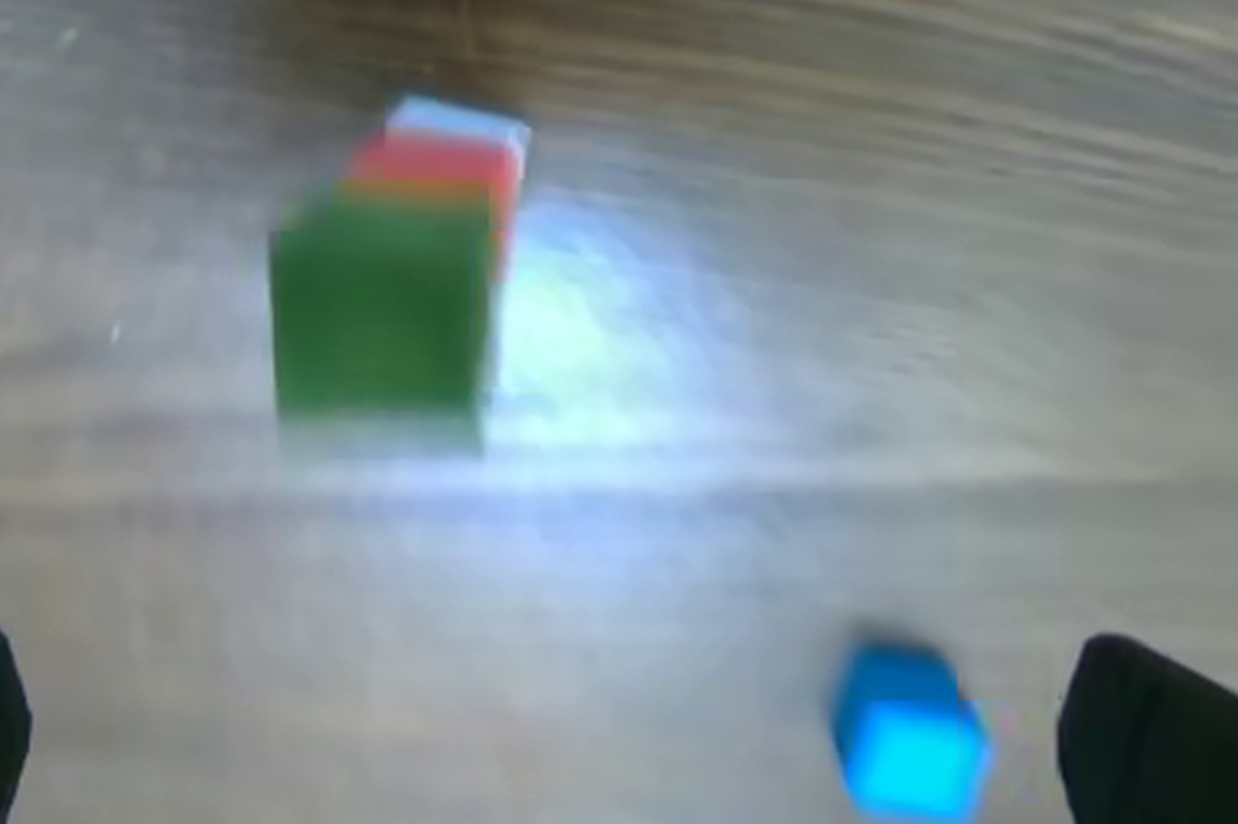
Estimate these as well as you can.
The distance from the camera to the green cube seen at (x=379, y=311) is 130 millimetres.
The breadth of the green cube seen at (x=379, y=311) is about 27 millimetres.
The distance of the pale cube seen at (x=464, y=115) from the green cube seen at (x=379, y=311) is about 99 millimetres.
